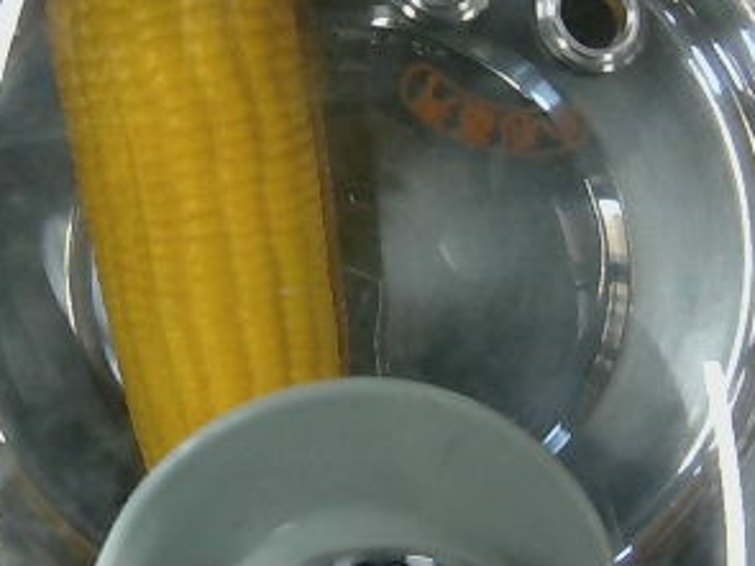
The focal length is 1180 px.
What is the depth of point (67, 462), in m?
0.249
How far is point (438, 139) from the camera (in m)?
0.256
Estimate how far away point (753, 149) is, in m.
0.224
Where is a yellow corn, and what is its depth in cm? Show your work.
Position in the image: (180, 65)
Edges: (82, 197), (318, 154)
Span in pixels = sqrt((318 - 82)**2 + (197 - 154)**2) = 240 px
True span ~ 4.8 cm
Depth = focal length * true span / span in pixels = 1180 * 4.8 / 240 = 23.6 cm
